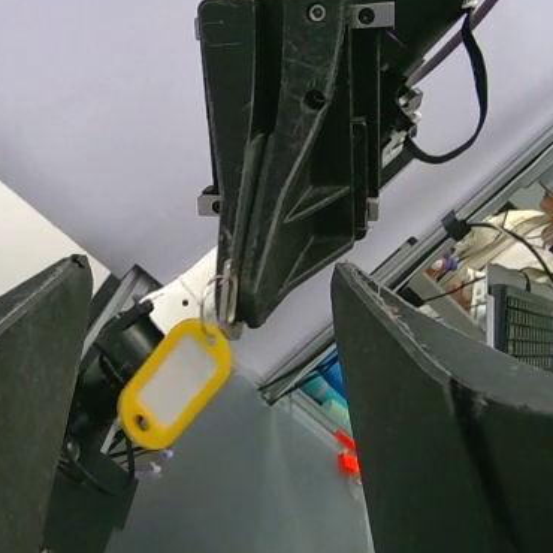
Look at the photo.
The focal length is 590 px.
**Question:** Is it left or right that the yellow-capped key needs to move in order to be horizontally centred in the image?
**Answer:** Right

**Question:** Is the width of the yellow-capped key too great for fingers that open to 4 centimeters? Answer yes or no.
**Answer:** No

